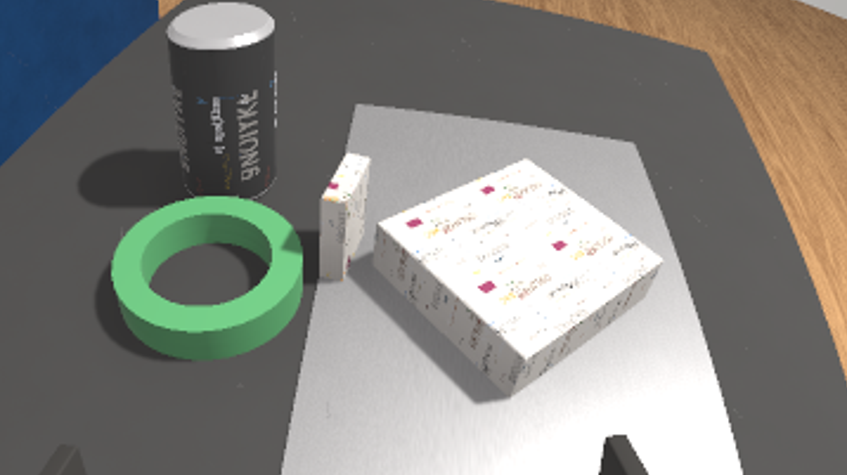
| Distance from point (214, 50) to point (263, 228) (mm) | 108 |
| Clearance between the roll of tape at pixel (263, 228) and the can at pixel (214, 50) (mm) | 16 |
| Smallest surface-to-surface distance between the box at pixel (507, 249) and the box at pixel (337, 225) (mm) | 13 |
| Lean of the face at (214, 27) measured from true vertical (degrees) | 89 |
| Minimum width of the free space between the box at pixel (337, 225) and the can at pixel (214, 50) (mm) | 62 |
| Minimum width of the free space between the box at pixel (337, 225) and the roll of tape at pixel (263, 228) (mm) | 10 |
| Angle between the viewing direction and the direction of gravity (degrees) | 49 |
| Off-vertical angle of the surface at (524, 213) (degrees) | 90 |
